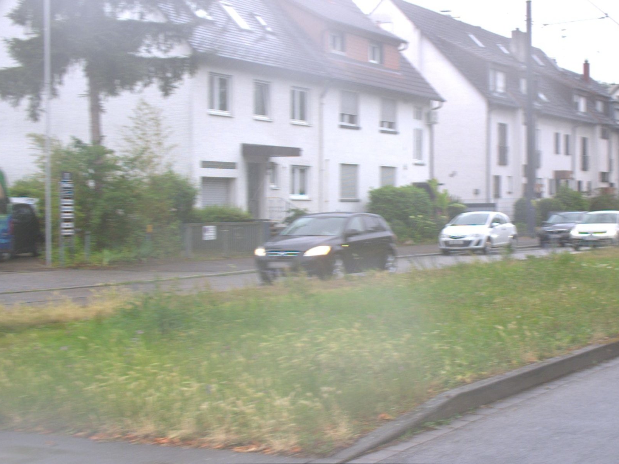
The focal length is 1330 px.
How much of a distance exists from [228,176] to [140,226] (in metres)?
9.52

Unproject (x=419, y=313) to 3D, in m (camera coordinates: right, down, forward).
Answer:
(1.12, 0.82, 13.55)

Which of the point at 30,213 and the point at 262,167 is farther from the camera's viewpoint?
the point at 262,167

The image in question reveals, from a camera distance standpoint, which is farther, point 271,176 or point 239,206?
point 271,176

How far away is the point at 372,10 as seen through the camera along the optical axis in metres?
62.2

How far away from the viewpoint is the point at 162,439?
8173 millimetres

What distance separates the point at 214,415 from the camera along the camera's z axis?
8309 millimetres

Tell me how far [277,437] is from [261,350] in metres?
2.37

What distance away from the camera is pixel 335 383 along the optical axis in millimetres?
9004

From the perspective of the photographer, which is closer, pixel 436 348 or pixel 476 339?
pixel 436 348

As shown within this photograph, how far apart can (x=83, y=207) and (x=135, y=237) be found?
2.48 meters

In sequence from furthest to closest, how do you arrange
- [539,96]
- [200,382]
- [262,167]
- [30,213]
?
[539,96]
[262,167]
[30,213]
[200,382]

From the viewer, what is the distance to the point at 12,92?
37.5 m

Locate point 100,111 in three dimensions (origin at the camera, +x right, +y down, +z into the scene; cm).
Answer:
(-703, -402, 4459)

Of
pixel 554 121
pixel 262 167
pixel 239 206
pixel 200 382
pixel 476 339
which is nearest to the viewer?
pixel 200 382

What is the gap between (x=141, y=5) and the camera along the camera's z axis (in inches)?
1418

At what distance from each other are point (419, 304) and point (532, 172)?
2241 inches

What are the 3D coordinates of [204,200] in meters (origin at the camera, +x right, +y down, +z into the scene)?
(-3.26, -0.98, 41.07)

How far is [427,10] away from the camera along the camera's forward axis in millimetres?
71177

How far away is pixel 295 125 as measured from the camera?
4818cm

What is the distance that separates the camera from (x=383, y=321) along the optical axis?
12398 mm

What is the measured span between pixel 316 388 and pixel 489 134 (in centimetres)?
5986

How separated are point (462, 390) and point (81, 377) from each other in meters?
2.73
